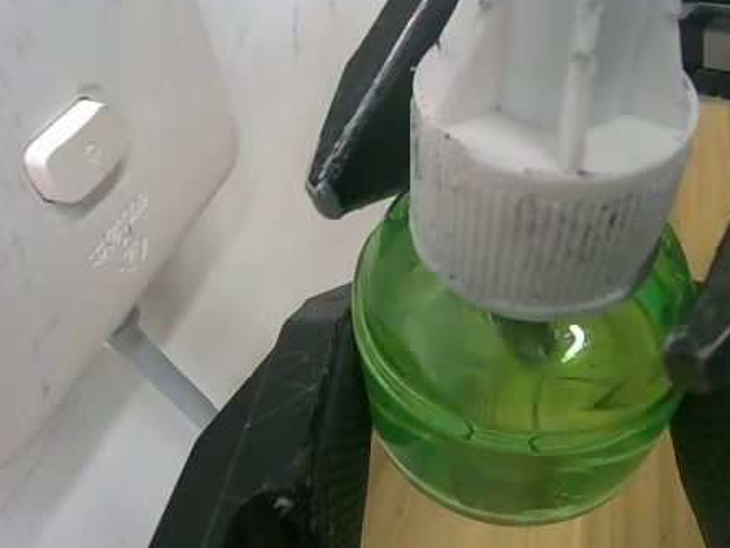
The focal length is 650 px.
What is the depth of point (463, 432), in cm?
6.8
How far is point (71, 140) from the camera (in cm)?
10.4
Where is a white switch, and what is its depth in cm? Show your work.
Location: (77, 151)
Opposite edges: (36, 191), (116, 118)
Apparent span = sqrt((116 - 36)^2 + (191 - 118)^2) = 108 px
True span ≈ 1.9 cm
Depth = focal length * true span / apparent span = 650 * 1.9 / 108 = 11.4 cm
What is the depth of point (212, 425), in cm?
6.5
